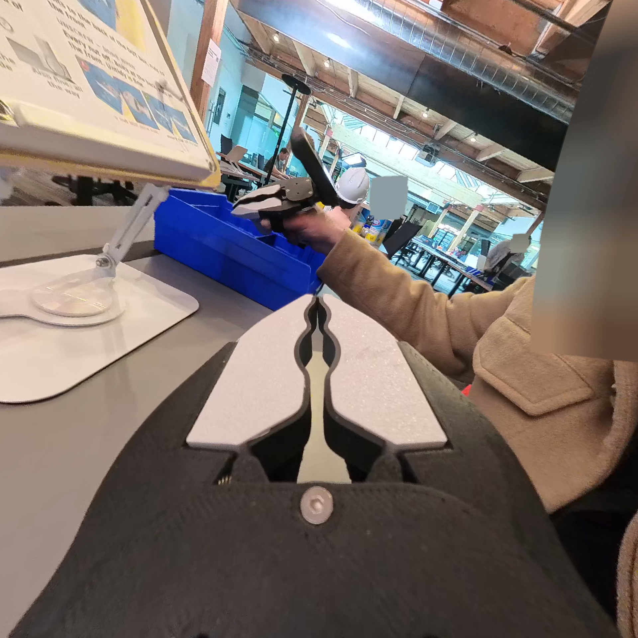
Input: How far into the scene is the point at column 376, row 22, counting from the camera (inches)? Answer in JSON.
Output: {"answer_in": 114.6}
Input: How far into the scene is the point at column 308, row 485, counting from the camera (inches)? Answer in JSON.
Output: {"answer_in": 2.0}
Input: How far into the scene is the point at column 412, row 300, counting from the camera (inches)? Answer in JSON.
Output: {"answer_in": 19.1}
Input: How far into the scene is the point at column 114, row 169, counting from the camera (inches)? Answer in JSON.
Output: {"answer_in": 8.1}
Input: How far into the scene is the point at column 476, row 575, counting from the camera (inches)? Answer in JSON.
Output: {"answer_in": 1.6}
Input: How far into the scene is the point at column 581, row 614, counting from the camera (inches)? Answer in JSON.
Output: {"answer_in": 1.6}
